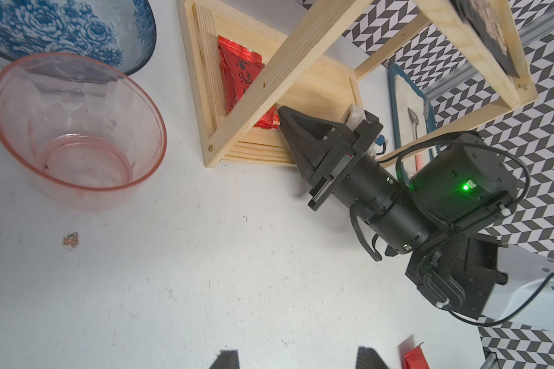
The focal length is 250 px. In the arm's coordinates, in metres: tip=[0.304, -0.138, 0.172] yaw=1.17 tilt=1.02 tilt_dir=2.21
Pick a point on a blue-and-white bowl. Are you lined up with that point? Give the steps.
Blue-and-white bowl: pixel (22, 15)
Going straight down, the gripper lands at: (169, 332)
Gap right in the picture ≈ -0.136 m
Gap up in the picture ≈ 0.202 m
Picture right, in the arm's axes = (cos(yaw), sin(yaw)) = (cos(1.17), sin(1.17)) = (0.390, 0.921)
Picture up, in the arm's axes = (-sin(yaw), cos(yaw)) = (-0.921, 0.390)
Move = gap right × picture right + gap up × picture up = -0.136 × (0.390, 0.921) + 0.202 × (-0.921, 0.390) = (-0.239, -0.046) m
Goal = tip + move = (0.304, -0.138) + (-0.239, -0.046) = (0.065, -0.184) m
Distance to move = √((-0.239)² + (-0.046)²) = 0.243 m
Lined up (within 0.02 m)? 0.243 ≥ 0.02, so no
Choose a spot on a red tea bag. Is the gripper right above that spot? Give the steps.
Red tea bag: pixel (241, 63)
Going straight down, the gripper lands at: (169, 332)
Gap right in the picture ≈ 0.025 m
Gap up in the picture ≈ 0.258 m
Picture right, in the arm's axes = (cos(yaw), sin(yaw)) = (cos(1.17), sin(1.17)) = (0.390, 0.921)
Picture up, in the arm's axes = (-sin(yaw), cos(yaw)) = (-0.921, 0.390)
Move = gap right × picture right + gap up × picture up = 0.025 × (0.390, 0.921) + 0.258 × (-0.921, 0.390) = (-0.228, 0.124) m
Goal = tip + move = (0.304, -0.138) + (-0.228, 0.124) = (0.076, -0.014) m
Distance to move = √((-0.228)² + 0.124²) = 0.260 m
Lined up (within 0.02 m)? 0.260 ≥ 0.02, so no
